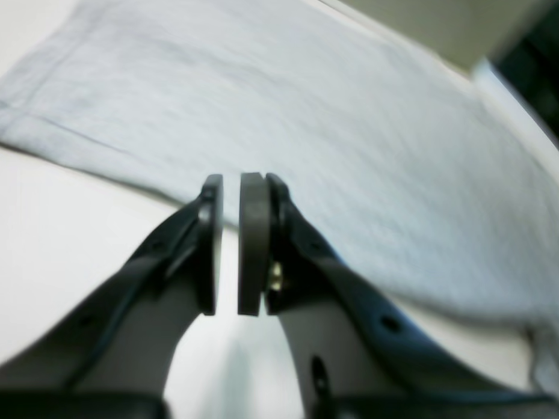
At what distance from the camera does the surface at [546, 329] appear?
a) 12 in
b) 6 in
a) 12 in

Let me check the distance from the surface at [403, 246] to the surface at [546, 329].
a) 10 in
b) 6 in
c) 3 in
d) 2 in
b) 6 in

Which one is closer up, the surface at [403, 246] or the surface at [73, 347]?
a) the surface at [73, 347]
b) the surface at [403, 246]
a) the surface at [73, 347]

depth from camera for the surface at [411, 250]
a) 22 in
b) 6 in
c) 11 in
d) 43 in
c) 11 in

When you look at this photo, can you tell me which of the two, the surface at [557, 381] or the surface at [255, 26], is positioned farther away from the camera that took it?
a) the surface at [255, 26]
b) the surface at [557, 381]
a) the surface at [255, 26]

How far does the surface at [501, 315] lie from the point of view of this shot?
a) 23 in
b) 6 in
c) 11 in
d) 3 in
c) 11 in

